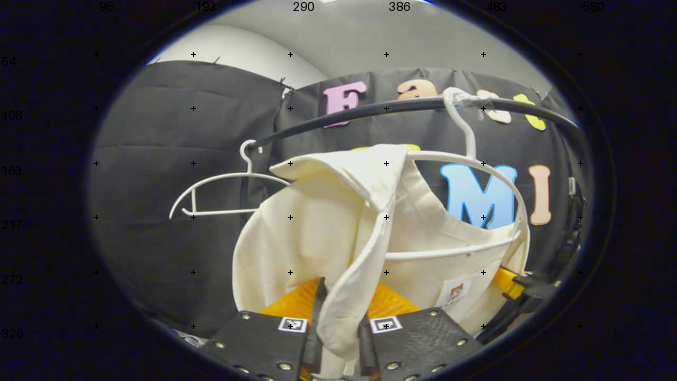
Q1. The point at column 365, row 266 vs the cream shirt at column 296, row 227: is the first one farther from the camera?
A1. no

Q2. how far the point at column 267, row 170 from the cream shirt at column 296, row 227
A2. 39.9 inches

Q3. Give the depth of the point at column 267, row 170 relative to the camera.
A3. 40.7 inches

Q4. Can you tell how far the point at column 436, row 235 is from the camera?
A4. 5.6 inches

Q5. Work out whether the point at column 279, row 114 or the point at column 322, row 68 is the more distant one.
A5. the point at column 322, row 68

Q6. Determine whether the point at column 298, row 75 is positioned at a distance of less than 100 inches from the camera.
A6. yes

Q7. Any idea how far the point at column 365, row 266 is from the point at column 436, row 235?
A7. 3.8 inches

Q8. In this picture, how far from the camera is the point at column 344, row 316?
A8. 3.3 inches

